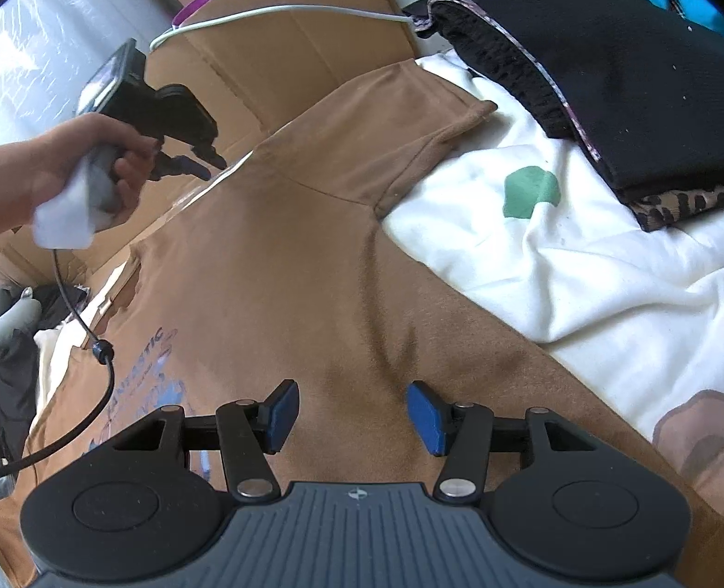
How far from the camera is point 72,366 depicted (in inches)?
14.07

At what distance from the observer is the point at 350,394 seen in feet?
0.540

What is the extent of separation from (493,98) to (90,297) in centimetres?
73.2

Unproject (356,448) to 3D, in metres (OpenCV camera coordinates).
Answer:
(-0.002, 0.070, 0.146)

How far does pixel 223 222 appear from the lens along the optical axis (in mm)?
320

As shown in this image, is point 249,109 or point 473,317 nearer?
point 473,317

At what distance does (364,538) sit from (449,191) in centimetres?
20.8

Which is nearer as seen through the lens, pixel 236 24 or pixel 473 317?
pixel 473 317

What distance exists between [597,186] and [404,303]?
13.5 centimetres

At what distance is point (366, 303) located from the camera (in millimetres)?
189

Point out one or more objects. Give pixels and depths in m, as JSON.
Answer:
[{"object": "white cloth", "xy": [571, 280], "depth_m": 0.145}, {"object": "brown shirt", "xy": [289, 271], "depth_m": 0.234}]

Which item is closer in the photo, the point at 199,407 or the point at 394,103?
the point at 199,407

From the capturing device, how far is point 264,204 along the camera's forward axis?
29.8cm

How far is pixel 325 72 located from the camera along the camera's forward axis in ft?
1.232

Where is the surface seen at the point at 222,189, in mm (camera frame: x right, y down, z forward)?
(-160, -122, 365)

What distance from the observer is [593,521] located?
39mm

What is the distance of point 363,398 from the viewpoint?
160mm

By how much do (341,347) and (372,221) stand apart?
0.086m
